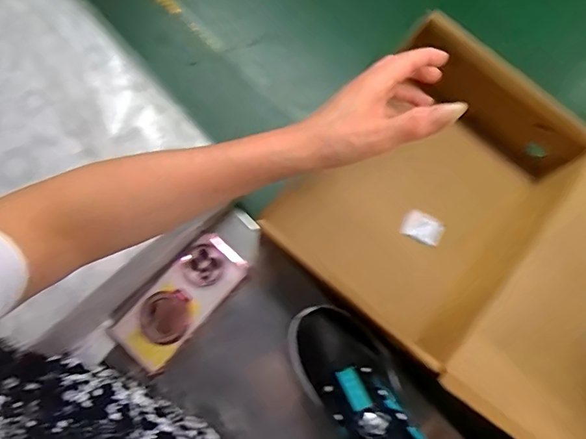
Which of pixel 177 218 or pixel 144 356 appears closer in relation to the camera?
pixel 177 218

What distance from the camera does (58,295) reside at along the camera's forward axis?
1.629 ft

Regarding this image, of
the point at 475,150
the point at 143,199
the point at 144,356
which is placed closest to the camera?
the point at 143,199

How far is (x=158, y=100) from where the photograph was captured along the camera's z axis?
556mm

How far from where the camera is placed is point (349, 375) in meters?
0.485

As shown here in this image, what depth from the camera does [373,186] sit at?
2.143ft

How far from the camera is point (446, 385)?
455mm

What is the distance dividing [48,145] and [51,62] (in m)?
0.110

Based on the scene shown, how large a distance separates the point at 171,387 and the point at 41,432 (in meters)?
0.353

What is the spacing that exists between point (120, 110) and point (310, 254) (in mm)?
301

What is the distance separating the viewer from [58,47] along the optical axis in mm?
590

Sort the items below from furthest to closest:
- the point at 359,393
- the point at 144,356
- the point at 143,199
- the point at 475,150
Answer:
the point at 475,150
the point at 144,356
the point at 359,393
the point at 143,199

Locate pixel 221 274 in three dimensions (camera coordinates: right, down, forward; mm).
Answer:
(-84, 65, 578)

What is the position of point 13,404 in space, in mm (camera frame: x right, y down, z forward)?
(-143, 95, 250)

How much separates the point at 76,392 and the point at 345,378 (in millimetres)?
270

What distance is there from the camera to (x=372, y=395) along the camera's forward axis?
47.3 cm

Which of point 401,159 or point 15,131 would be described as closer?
point 15,131

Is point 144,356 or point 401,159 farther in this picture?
point 401,159

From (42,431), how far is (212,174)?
19.2 cm

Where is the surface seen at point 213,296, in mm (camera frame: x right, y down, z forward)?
(-93, 90, 570)

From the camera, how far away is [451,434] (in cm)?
76.8

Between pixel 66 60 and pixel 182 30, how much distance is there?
16.5cm

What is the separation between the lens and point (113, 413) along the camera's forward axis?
292mm
